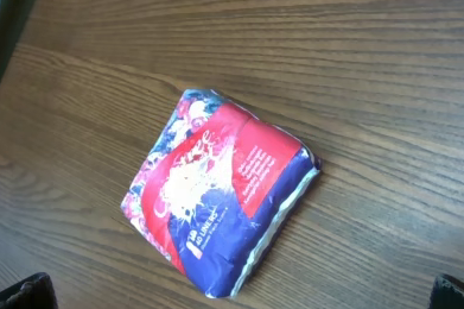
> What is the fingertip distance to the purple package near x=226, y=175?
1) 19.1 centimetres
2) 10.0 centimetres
1
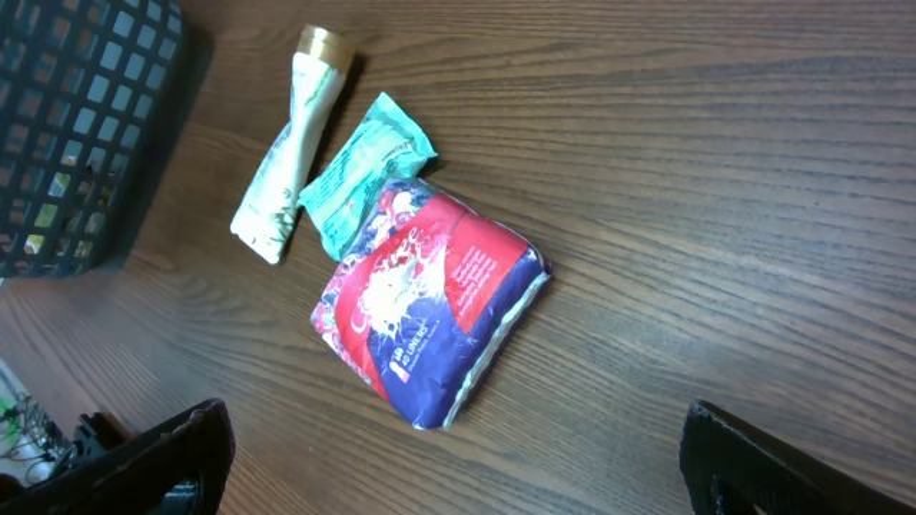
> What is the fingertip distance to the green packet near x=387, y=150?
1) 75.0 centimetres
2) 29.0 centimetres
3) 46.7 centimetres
2
